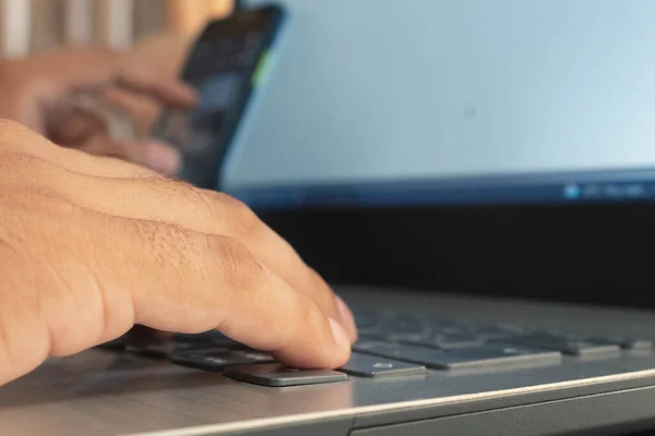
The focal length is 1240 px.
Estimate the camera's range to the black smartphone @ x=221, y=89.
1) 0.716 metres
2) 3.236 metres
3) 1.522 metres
1

